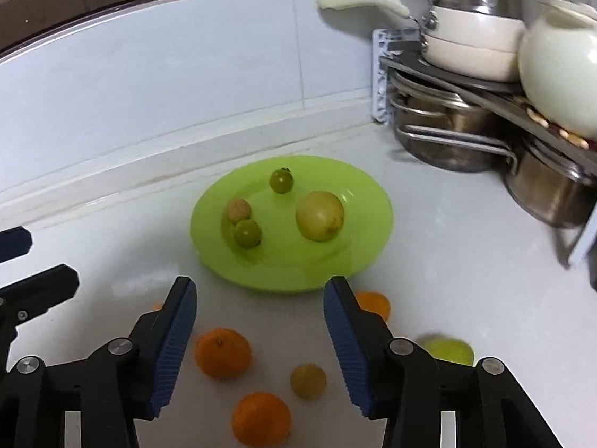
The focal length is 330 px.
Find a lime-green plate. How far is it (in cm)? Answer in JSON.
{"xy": [288, 263], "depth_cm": 31.2}
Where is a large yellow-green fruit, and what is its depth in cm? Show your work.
Pixel: (318, 210)
Edge pixels: (319, 191), (319, 241)
Apparent size = 241 − 191 = 50 px
Actual size ≈ 5.0 cm
Depth = focal length × actual size ÷ apparent size = 330 × 5.0 ÷ 50 = 33.0 cm
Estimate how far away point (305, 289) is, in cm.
27.0
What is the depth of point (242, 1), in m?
0.389
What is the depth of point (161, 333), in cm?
8.3
